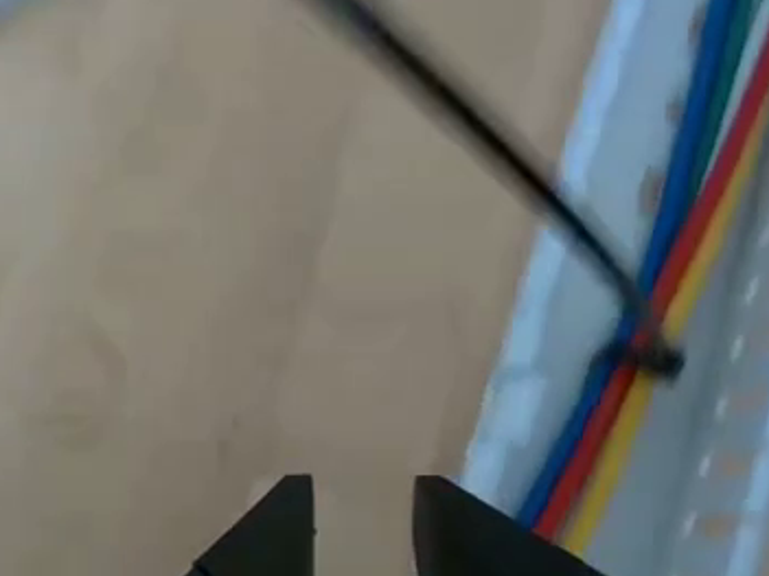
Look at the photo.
How close are the fingertips to the black ziptie near 649,351, distance-wise in centimeters? -> 9.7 cm from the fingertips.
